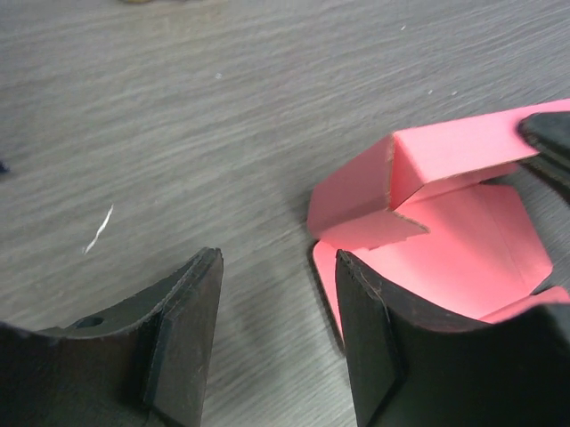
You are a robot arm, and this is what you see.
### Let me know the depth of the spot at (495, 248). Give it in centimetres.
~22.7 cm

### Let me know the depth of the spot at (146, 237). Give it in centimetres.
~17.5 cm

### Let me know the depth of the spot at (202, 293). Give it in centimetres.
~11.5 cm

### Let me know the depth of the spot at (114, 197). Give it in centimetres.
~17.7 cm

